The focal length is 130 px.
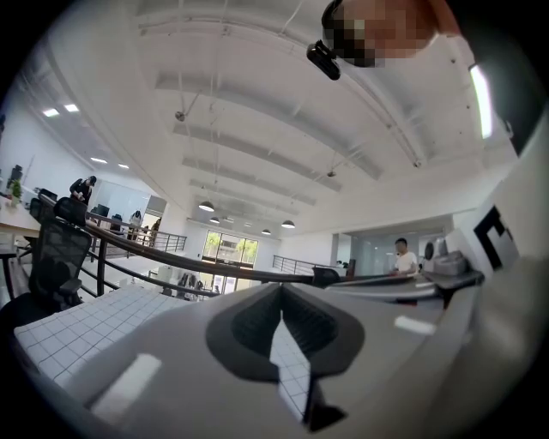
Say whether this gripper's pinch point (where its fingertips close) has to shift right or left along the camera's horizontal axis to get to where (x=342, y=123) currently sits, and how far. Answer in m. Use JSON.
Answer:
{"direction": "right", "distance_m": 1.272}

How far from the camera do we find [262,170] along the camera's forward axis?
13.703ft

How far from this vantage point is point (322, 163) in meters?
3.402

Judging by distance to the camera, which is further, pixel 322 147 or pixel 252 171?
pixel 252 171

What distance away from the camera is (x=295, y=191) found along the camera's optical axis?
5163 mm

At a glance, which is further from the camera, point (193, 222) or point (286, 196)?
point (193, 222)

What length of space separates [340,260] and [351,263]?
1638 mm

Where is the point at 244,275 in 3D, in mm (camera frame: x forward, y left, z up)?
(926, 246, -432)

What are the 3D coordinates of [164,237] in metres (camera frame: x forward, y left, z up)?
(4.201, 4.539, -0.752)

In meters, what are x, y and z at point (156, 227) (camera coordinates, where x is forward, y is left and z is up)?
(3.876, 4.608, -0.320)

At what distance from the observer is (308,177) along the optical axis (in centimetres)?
390.2

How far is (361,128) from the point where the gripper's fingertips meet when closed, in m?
3.129

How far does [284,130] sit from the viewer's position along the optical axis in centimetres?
257.9

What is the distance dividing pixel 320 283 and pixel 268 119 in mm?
3027

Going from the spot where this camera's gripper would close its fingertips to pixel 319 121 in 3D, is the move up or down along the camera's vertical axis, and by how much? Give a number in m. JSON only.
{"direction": "up", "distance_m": 1.996}

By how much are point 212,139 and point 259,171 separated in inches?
72.03

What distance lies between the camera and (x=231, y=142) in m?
3.069

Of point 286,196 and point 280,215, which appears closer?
point 286,196

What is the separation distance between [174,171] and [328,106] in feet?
16.107

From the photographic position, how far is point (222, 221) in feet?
21.227

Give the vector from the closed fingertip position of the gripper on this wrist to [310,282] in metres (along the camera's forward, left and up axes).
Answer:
(0.887, -0.274, -0.476)

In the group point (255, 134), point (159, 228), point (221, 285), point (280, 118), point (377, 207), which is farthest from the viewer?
point (221, 285)

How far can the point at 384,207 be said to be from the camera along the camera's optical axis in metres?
3.134

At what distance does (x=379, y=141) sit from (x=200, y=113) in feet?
13.250

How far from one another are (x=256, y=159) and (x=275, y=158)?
61.4 centimetres

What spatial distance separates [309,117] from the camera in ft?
6.829

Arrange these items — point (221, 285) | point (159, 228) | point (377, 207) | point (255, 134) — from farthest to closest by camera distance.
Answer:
point (221, 285)
point (159, 228)
point (377, 207)
point (255, 134)
